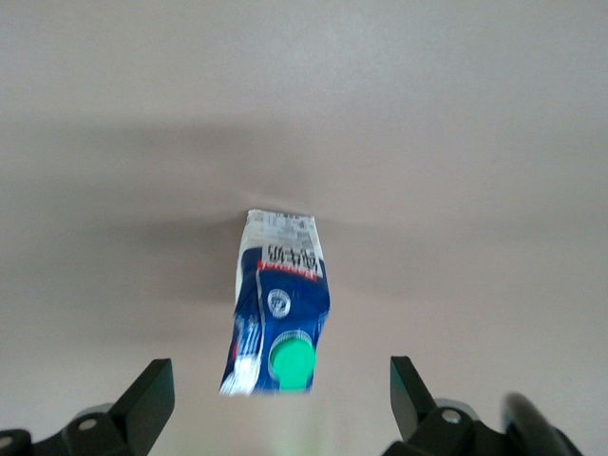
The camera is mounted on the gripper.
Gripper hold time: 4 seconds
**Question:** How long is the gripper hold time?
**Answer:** 4 seconds

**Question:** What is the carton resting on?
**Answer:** The carton is on a plain, light grey surface.

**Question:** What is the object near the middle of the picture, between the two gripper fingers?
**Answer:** A blue and white drink carton

**Question:** The spot at pixel (26, 59) closer than the milk located at (278, 304)? Reply YES or NO.
**Answer:** NO.

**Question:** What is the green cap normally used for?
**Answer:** Closing the carton

